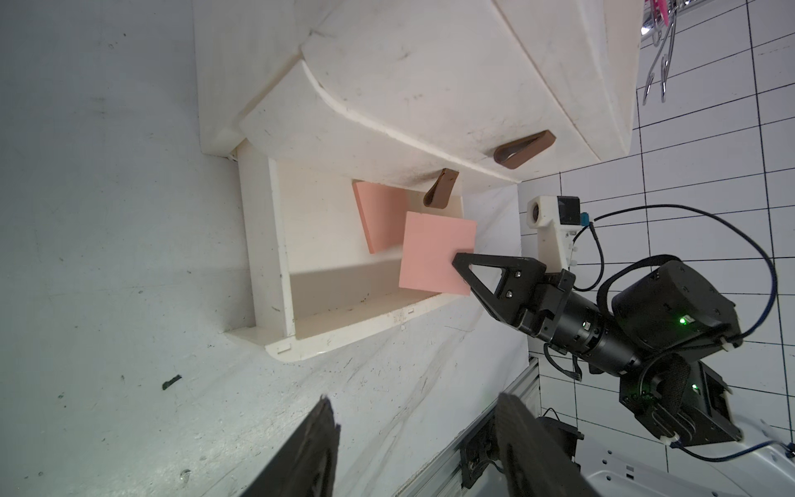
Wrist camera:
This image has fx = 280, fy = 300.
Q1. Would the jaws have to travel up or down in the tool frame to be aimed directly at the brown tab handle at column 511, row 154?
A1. up

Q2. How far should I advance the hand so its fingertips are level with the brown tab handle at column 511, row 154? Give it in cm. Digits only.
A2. 12.9

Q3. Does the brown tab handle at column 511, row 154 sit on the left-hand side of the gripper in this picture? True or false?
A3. False.

